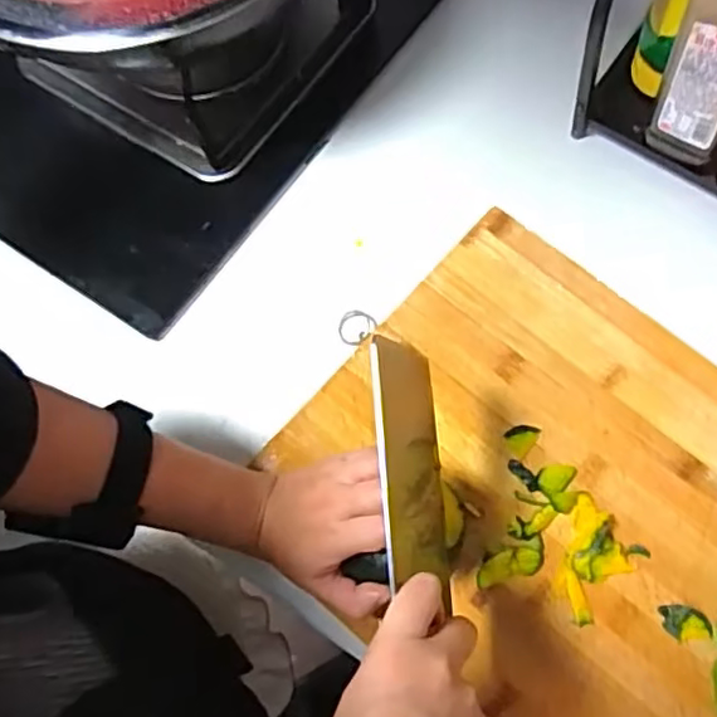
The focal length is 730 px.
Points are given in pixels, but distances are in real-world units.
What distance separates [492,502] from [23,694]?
282mm

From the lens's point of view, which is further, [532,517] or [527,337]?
[527,337]

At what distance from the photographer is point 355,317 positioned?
0.573 meters

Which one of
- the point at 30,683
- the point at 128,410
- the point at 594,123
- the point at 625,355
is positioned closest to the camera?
the point at 30,683

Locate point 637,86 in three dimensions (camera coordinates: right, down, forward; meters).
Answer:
(0.234, -0.226, 0.582)

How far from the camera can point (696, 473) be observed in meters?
0.479

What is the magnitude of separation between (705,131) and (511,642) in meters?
0.389

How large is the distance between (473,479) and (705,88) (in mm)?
314

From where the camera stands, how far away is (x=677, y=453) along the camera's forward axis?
0.485m

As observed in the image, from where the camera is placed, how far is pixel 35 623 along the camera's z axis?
42.3 centimetres

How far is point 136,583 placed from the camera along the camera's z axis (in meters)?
0.538

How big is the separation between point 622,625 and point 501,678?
86 mm

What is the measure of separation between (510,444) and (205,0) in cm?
35.1

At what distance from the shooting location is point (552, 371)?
52.3cm

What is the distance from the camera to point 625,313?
1.717 feet

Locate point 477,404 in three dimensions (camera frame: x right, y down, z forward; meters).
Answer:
(0.090, 0.034, 0.520)

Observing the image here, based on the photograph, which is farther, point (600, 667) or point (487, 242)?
point (487, 242)

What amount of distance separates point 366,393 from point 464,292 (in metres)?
0.107

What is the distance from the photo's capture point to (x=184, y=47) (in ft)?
1.699

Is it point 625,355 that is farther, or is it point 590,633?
point 625,355

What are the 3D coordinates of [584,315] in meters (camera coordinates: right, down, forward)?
(0.173, -0.032, 0.531)

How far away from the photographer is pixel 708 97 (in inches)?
18.87

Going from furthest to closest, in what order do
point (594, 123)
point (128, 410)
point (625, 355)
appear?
point (594, 123)
point (625, 355)
point (128, 410)
